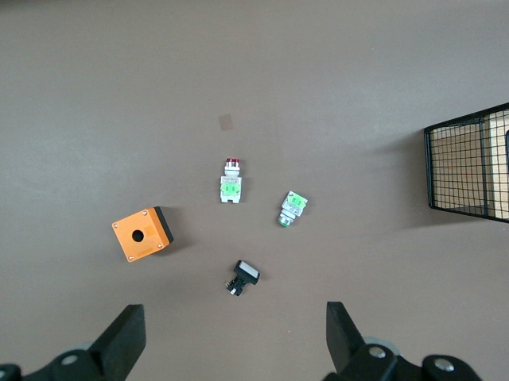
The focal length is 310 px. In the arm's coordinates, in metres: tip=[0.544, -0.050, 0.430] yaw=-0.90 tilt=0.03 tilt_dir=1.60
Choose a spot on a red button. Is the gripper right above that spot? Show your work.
Red button: at (231, 180)
Where the gripper would land: (257, 209)
Offset right in the image ≈ -0.047 m
Offset up in the image ≈ 0.059 m
Image right, in the arm's axes = (cos(yaw), sin(yaw)) = (cos(-0.90), sin(-0.90)) = (0.622, -0.783)
Image up, in the arm's axes = (-sin(yaw), cos(yaw)) = (0.783, 0.622)
Move = offset right × image right + offset up × image up = -0.047 × (0.622, -0.783) + 0.059 × (0.783, 0.622) = (0.017, 0.073) m
Goal = tip + move = (0.544, -0.050) + (0.017, 0.073) = (0.561, 0.023) m
Distance to move = √(0.017² + 0.073²) = 0.075 m
Lined up (within 0.02 m)? 0.075 ≥ 0.02, so no
